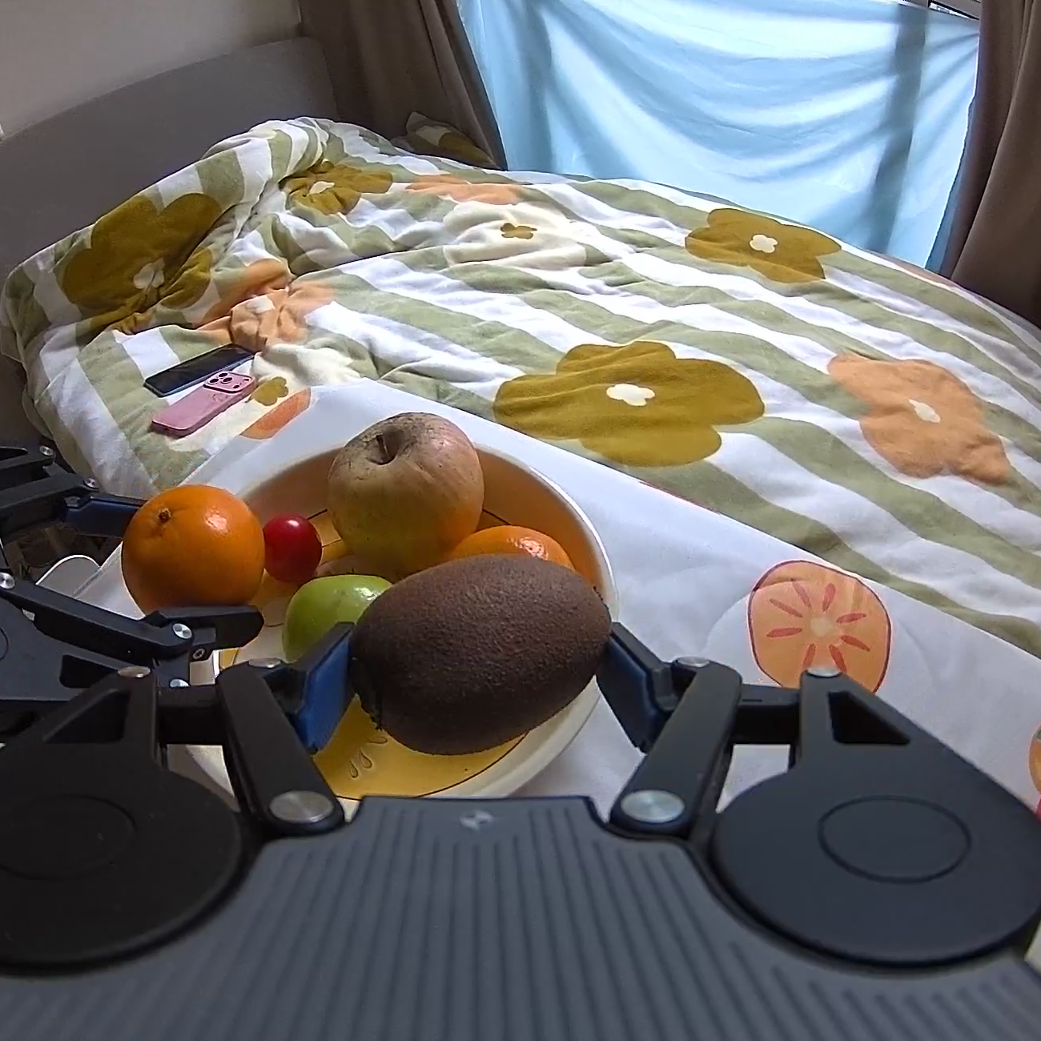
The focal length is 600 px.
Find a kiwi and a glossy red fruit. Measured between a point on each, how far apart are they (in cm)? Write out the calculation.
Kiwi: pixel (473, 649), depth: about 11.5 cm
Glossy red fruit: pixel (291, 536), depth: about 26.8 cm
Difference across the image: about 8.5 cm
Depth difference = 26.8 - 11.5 = 15.3 cm
Distance = sqrt(difference across the image^2 + depth difference^2) = sqrt(8.5^2 + 15.3^2) = 17.5 cm
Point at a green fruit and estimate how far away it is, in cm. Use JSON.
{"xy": [339, 598], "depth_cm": 21.8}
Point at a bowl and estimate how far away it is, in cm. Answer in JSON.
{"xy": [362, 761], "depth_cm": 22.0}
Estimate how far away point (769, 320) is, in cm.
75.7
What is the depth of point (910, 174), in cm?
95.1
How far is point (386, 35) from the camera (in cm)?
127.0
